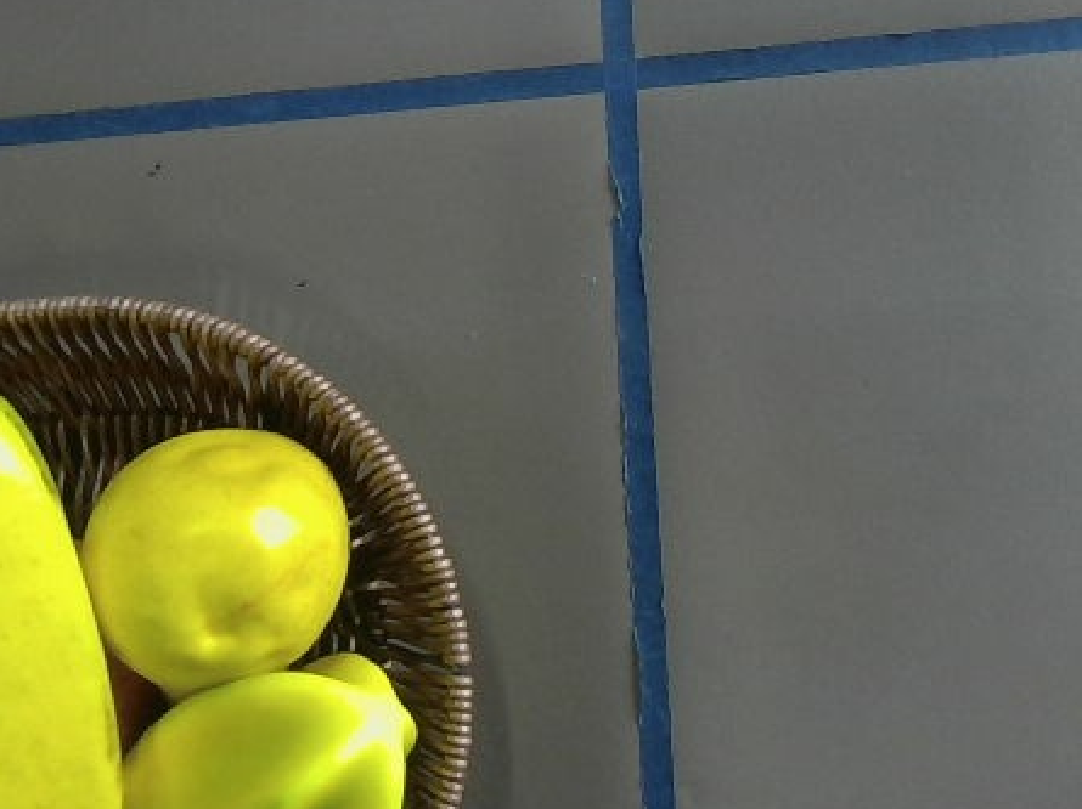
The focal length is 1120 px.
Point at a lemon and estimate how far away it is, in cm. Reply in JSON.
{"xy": [217, 538], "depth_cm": 29.1}
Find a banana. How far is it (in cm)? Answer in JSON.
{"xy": [18, 664], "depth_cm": 26.6}
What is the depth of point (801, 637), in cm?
35.1
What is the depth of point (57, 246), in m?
0.38
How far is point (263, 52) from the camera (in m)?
0.38
